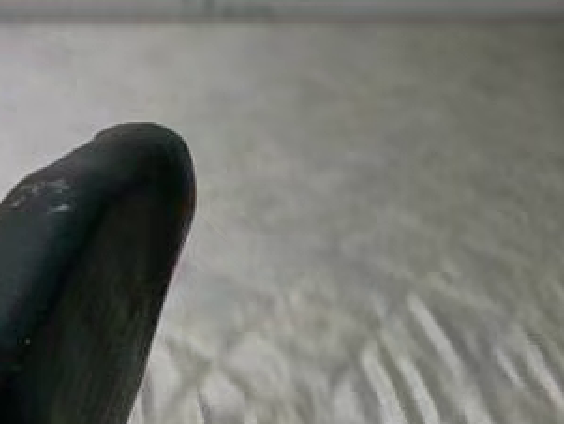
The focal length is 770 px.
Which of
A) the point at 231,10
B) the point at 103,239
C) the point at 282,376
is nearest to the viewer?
the point at 103,239

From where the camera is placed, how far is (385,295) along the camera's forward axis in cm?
72.8

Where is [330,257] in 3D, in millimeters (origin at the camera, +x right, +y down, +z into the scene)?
(50, 45, 771)

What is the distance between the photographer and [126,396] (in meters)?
0.091

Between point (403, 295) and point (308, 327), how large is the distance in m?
0.102

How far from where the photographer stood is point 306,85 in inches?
43.49

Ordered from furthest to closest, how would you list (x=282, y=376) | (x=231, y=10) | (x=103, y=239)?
(x=231, y=10) → (x=282, y=376) → (x=103, y=239)

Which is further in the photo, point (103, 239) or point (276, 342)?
point (276, 342)

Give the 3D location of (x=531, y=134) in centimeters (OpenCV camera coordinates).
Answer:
(34.3, -10.5, 101.3)

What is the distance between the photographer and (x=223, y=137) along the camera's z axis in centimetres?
95.7

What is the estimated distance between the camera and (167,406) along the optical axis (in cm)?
61.5

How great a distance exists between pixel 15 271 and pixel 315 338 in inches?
24.40

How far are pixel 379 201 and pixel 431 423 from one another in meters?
0.309

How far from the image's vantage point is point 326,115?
102.6cm

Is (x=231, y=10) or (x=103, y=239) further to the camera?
(x=231, y=10)

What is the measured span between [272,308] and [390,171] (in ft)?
0.922

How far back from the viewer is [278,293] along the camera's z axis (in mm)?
723

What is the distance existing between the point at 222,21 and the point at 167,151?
124.2cm

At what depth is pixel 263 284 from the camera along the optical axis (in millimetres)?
735

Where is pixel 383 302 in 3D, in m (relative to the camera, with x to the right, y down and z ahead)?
(0.095, 0.084, 0.718)

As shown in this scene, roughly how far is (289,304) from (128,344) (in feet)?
2.058

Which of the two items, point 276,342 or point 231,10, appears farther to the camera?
point 231,10

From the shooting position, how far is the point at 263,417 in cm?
60.8
